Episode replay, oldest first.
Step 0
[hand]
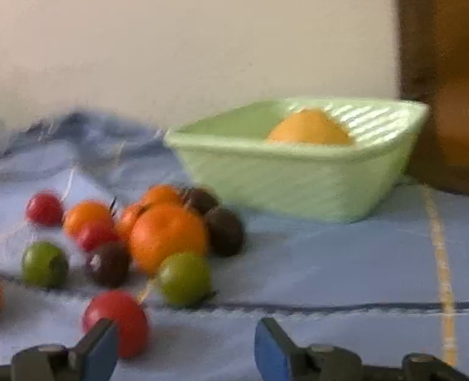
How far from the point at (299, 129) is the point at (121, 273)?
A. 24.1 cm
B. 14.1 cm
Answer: B. 14.1 cm
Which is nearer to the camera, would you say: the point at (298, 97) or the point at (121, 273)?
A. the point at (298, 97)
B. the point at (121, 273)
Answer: B. the point at (121, 273)
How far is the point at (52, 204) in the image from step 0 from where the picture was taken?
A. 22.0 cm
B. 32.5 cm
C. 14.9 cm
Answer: B. 32.5 cm
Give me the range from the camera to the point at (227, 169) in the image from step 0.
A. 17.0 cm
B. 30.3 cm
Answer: B. 30.3 cm
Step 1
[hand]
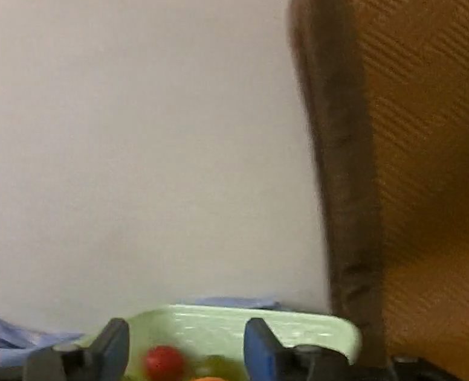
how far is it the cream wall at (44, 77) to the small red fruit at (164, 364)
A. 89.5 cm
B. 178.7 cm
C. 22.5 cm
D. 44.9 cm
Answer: C. 22.5 cm
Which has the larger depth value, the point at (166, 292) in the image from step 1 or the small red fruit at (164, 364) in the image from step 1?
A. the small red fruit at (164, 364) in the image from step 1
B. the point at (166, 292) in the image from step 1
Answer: B. the point at (166, 292) in the image from step 1
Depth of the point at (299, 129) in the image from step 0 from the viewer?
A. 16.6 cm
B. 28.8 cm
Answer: B. 28.8 cm
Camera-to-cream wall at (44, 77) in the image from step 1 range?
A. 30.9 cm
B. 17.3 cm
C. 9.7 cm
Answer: A. 30.9 cm
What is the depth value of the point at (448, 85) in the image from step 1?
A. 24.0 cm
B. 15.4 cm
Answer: A. 24.0 cm
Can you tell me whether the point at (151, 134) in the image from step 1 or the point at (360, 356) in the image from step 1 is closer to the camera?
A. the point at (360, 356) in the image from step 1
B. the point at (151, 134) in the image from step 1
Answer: A. the point at (360, 356) in the image from step 1
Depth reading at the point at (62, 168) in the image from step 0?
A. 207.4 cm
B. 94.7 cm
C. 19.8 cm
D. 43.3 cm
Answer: D. 43.3 cm
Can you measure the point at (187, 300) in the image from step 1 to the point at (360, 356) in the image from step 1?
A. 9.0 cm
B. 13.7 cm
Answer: B. 13.7 cm
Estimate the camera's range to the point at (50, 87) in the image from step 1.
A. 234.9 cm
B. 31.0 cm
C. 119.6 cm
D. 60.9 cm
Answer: B. 31.0 cm
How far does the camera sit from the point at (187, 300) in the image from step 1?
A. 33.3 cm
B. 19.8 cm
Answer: A. 33.3 cm
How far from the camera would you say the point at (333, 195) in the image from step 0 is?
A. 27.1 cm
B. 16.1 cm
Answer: A. 27.1 cm
